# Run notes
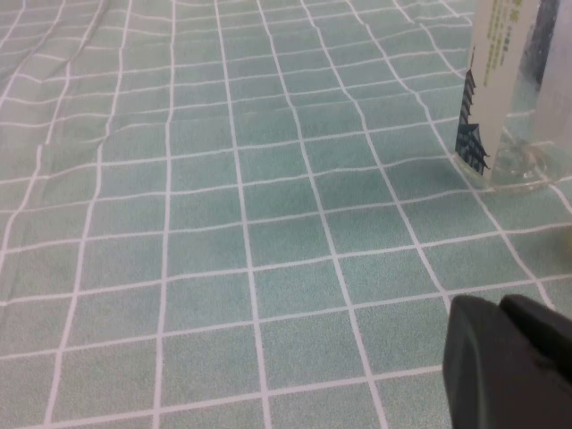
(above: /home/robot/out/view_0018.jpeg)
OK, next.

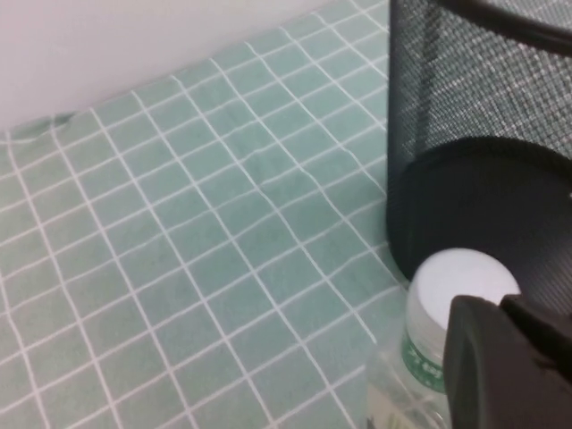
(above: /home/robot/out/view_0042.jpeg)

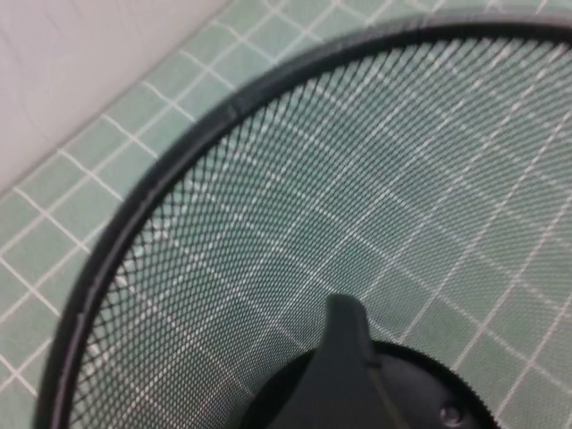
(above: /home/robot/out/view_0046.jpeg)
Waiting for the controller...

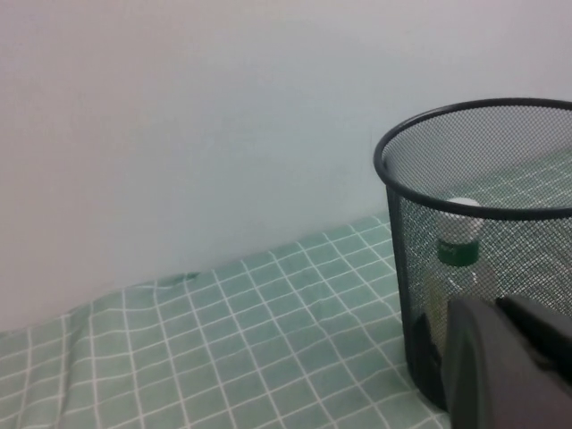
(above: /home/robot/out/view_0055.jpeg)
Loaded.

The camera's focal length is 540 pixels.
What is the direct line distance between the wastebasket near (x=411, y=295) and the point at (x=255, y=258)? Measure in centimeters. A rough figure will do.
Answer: 38cm
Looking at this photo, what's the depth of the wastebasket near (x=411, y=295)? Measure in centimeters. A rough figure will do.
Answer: 55cm
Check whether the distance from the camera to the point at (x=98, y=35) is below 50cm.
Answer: no
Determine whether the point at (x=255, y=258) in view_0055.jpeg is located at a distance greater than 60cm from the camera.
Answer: yes
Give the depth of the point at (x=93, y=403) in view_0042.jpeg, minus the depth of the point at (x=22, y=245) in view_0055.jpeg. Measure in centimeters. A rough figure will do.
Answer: -35cm
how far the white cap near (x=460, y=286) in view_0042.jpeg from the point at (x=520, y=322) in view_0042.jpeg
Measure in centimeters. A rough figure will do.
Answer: 12cm
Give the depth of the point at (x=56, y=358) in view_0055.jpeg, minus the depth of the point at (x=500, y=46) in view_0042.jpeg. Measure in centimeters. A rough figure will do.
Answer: 52cm
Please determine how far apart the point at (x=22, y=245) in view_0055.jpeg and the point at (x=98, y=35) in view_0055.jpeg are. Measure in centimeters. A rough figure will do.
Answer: 31cm
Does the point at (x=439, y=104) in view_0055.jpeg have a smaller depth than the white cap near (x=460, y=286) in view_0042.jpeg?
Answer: no
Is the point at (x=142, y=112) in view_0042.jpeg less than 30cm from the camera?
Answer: no
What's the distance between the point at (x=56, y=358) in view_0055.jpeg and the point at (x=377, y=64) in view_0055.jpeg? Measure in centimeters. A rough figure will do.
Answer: 62cm
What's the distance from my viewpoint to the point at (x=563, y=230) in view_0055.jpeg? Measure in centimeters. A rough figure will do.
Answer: 41cm
